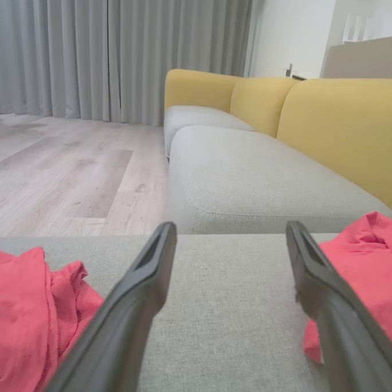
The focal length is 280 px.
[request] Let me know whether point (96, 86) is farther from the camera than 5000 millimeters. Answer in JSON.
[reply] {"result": false}
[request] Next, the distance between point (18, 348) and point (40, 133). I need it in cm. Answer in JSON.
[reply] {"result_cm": 277.8}
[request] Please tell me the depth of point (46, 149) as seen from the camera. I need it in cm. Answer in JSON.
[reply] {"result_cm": 209.5}
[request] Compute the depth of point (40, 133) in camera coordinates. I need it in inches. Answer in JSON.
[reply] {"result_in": 101.6}
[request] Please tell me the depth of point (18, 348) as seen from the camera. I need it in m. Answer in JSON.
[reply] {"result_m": 0.171}
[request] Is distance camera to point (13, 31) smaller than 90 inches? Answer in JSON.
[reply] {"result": false}
